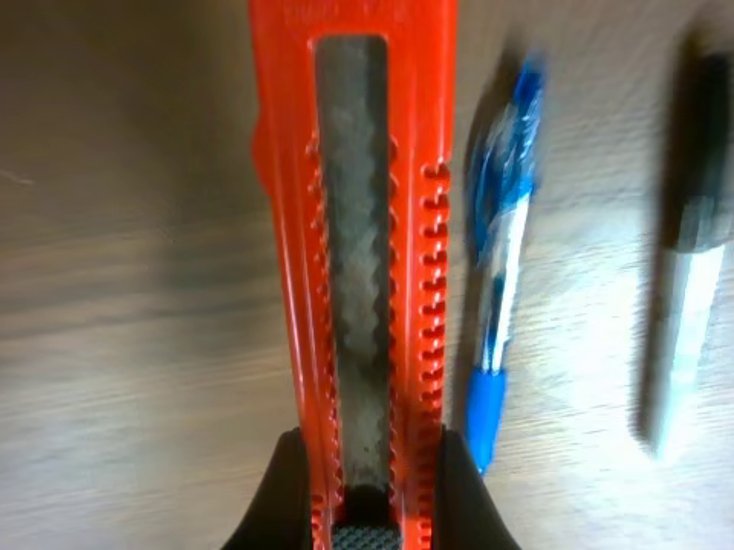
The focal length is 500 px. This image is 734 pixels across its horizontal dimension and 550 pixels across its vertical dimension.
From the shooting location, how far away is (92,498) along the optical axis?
0.197 m

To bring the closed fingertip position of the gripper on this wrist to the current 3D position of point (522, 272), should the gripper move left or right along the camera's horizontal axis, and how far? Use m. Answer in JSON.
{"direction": "right", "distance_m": 0.047}

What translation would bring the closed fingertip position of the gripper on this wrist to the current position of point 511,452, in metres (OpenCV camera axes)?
(0.053, 0.033, 0.091)

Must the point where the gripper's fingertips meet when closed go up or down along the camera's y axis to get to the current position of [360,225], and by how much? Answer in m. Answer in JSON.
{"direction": "up", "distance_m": 0.041}

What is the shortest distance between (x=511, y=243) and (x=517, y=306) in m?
0.023

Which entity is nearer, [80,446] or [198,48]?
[198,48]

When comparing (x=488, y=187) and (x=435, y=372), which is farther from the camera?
(x=488, y=187)

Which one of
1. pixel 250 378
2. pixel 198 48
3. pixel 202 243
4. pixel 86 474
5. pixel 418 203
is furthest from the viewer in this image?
pixel 86 474

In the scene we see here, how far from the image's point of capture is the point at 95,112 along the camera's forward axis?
0.436ft

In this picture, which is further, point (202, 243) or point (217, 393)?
point (217, 393)

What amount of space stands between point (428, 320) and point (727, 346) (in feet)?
0.488

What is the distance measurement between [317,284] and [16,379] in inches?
6.17

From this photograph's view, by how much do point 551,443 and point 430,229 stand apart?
148mm

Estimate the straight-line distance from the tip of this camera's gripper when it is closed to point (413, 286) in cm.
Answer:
4.2

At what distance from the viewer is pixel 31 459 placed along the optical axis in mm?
187

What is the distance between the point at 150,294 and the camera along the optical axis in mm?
157

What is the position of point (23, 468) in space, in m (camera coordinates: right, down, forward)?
(-0.131, 0.074, 0.190)

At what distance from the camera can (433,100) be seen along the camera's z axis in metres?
0.061

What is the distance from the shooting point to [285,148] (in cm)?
6.3

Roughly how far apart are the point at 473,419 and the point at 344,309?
111 mm

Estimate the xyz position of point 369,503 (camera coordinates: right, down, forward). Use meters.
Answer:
(0.000, 0.030, 0.066)

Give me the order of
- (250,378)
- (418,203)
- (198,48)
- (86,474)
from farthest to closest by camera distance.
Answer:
1. (86,474)
2. (250,378)
3. (198,48)
4. (418,203)

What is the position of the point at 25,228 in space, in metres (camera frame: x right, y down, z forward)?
(-0.101, -0.014, 0.147)

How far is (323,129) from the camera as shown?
0.063 m

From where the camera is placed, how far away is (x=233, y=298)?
0.157 metres

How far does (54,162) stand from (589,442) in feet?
0.656

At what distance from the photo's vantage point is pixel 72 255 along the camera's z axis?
15.1cm
